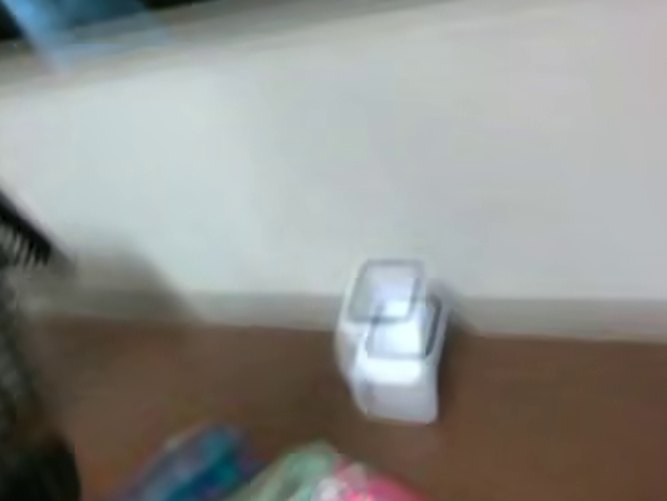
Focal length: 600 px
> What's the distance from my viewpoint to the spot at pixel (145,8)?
around 27.8 inches
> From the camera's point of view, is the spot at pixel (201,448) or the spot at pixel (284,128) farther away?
the spot at pixel (284,128)
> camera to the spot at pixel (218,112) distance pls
around 27.9 inches
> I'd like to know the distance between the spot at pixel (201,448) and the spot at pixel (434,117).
around 15.5 inches
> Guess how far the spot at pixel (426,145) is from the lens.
around 24.8 inches
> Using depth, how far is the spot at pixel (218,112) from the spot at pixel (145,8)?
around 5.8 inches
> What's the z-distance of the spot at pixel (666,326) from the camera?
around 23.2 inches
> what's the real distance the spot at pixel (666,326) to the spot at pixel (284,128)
around 18.2 inches
